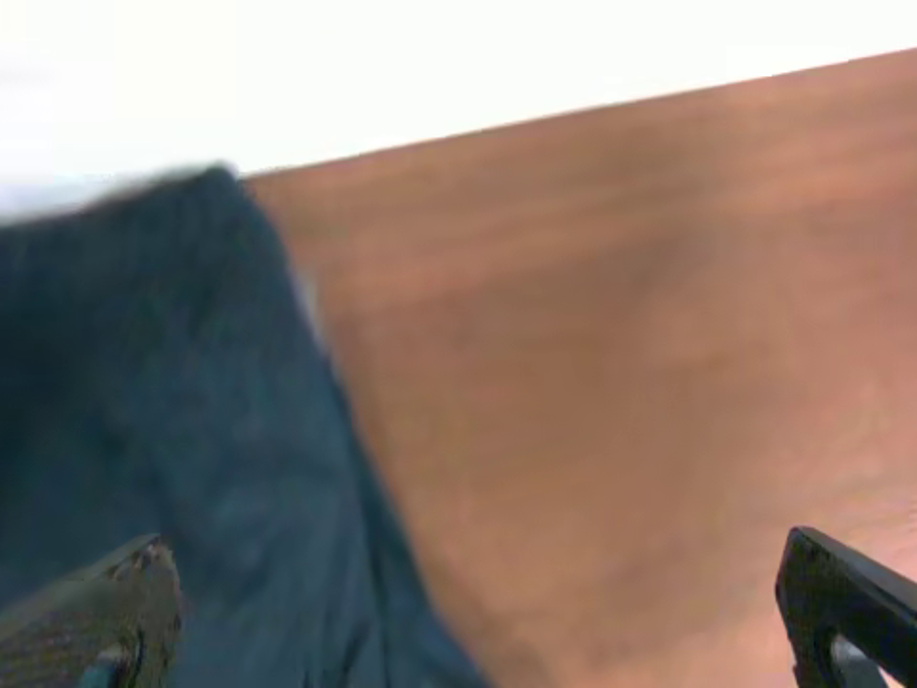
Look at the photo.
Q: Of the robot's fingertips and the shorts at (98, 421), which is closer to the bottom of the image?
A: The robot's fingertips
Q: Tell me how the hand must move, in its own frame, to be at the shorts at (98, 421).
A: Left 0.220 m, down 0.122 m, forward 0.225 m
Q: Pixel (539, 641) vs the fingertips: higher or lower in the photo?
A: Lower
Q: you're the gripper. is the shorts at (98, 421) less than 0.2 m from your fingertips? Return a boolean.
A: False
